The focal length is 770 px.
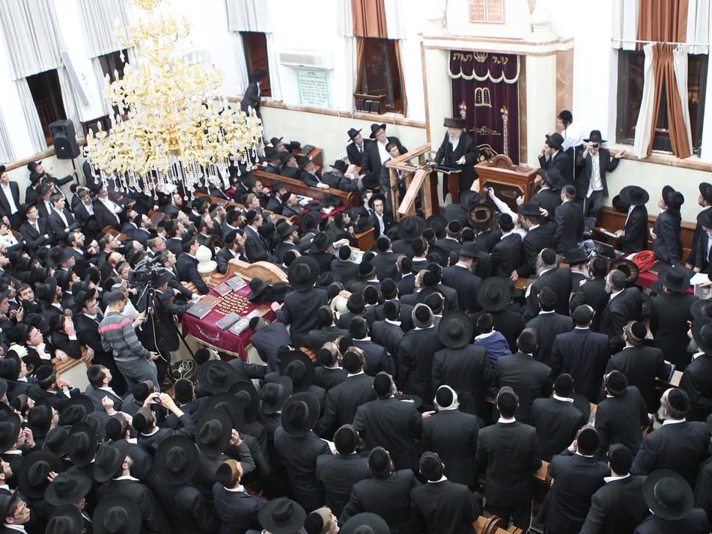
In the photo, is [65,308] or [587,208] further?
[587,208]

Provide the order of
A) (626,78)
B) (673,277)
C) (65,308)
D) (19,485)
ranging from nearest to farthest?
(19,485), (673,277), (65,308), (626,78)

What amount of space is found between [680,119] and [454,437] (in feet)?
21.4

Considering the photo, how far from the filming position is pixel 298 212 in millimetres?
12801

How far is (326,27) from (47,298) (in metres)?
7.76

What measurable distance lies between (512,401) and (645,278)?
4.47 meters

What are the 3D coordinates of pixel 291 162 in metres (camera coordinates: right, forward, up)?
(-1.23, 14.68, 1.98)

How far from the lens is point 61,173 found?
14826 mm

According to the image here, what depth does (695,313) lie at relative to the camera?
23.3ft

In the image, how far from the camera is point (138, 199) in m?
13.5

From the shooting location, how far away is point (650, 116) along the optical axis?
10547 millimetres

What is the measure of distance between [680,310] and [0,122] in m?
11.9

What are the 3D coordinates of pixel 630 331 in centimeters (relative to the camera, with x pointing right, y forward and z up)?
(231, 656, -54)

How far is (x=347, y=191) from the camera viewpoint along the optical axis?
13.3 metres

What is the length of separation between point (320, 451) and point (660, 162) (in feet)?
23.1

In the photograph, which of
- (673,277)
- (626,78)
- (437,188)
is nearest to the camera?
(673,277)

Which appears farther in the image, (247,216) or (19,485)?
(247,216)

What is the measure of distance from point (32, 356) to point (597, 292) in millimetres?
5841

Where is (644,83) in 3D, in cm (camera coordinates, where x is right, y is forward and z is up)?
(391, 1051, 248)

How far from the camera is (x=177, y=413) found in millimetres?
6761

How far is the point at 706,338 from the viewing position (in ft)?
20.9

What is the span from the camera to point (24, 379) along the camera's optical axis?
776 cm

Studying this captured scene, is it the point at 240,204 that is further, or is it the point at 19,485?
the point at 240,204
